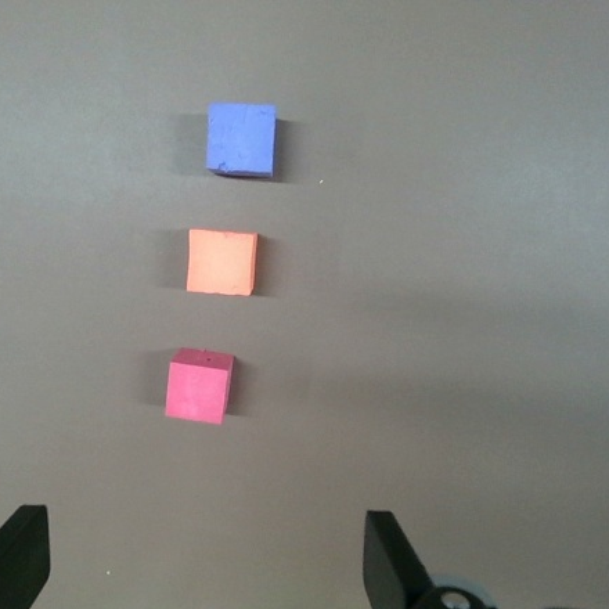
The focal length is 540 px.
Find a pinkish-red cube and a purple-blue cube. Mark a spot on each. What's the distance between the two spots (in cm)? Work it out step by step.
Pinkish-red cube: at (198, 386), depth ≈ 54.6 cm
Purple-blue cube: at (241, 137), depth ≈ 48.9 cm
Offset across the image ≈ 23.7 cm
Depth offset = 54.6 - 48.9 = 5.7 cm
Distance = √(offset across the image² + depth offset²) = √(23.7² + 5.7²) = 24.4 cm
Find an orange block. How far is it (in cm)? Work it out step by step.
Position in the image: (222, 262)
Opposite edges: (188, 260), (257, 265)
Span in pixels = √((257 - 188)² + (265 - 260)²) = 69 px
Actual span ≈ 6.6 cm
Depth = focal length · actual span / span in pixels = 540 · 6.6 / 69 = 51.7 cm
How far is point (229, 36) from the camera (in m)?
0.52
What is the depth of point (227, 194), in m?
0.56
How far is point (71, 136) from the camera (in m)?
0.56
